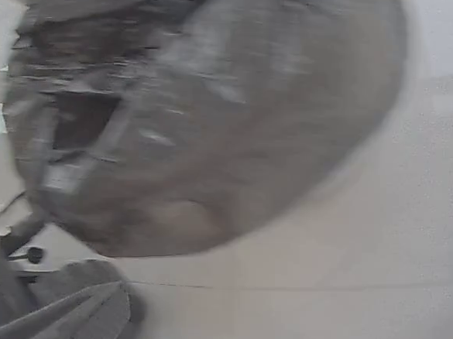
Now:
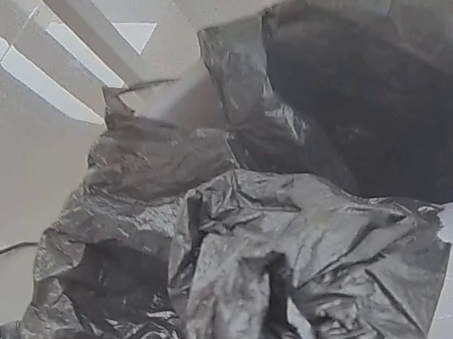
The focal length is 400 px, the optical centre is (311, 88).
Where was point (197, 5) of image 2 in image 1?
out of view
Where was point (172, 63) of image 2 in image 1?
hidden
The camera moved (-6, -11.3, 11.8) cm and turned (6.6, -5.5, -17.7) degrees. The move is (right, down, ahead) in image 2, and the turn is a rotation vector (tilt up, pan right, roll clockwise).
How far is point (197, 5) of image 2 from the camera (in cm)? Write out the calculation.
Same point in image 1: out of view, so can't triangulate
Depth ≈ 60.4 cm
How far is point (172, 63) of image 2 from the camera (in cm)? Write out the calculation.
Same point in image 1: hidden, so can't triangulate
Depth ≈ 54.9 cm
